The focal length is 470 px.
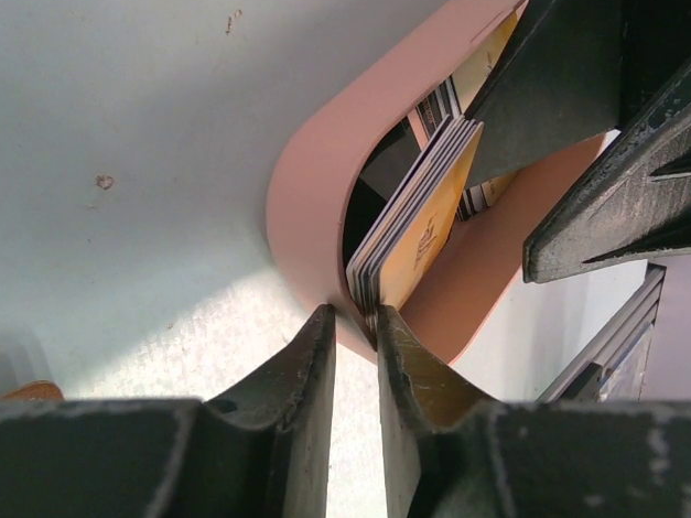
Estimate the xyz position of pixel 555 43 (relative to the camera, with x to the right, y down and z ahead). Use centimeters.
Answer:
(6.7, -6.9, 14.7)

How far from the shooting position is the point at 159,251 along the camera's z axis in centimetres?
13.8

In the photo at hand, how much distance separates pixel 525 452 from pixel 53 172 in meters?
0.123

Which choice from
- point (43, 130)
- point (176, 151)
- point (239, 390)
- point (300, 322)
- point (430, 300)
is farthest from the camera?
point (430, 300)

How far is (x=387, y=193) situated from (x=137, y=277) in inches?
3.66

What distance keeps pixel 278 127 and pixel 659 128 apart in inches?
4.21

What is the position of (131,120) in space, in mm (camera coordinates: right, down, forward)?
(-56, -36, 125)

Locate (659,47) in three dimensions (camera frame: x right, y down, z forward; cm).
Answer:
(10.3, -6.9, 15.0)

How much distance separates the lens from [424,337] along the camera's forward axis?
0.639 ft

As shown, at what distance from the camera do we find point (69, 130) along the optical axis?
116mm

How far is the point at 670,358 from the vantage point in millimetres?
613

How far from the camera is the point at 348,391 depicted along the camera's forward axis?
212 mm

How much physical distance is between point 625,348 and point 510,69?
0.490m

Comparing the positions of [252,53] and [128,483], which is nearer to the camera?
[128,483]

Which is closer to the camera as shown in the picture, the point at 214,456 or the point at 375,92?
the point at 214,456

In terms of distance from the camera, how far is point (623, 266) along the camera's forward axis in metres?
0.458

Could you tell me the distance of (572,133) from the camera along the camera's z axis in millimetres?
169

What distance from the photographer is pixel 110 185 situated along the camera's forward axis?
12.5 centimetres

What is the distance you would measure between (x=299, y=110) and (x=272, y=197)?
33 millimetres

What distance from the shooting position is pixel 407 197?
129mm

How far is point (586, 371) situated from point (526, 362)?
134 millimetres

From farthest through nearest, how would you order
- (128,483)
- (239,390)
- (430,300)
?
(430,300)
(239,390)
(128,483)
